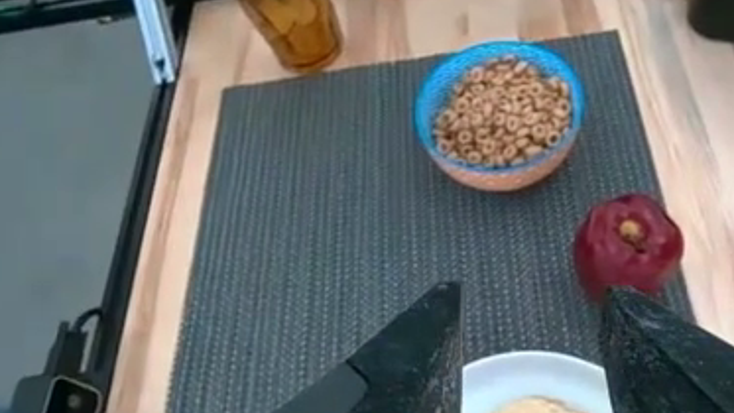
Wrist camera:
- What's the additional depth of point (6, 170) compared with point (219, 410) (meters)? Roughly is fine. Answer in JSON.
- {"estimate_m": 1.51}
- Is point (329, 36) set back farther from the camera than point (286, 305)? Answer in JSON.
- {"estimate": true}
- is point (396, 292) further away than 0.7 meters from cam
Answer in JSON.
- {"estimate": false}
